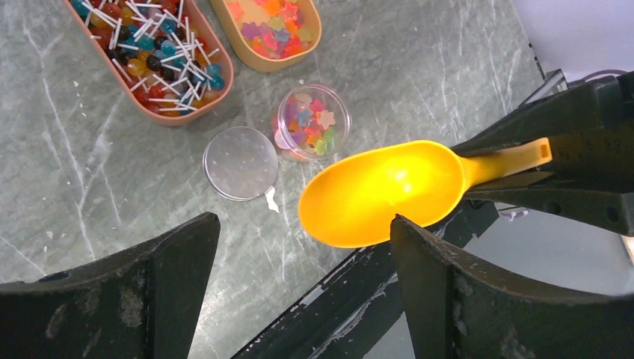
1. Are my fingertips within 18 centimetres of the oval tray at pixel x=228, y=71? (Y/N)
N
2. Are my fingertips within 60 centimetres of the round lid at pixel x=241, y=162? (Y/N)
Y
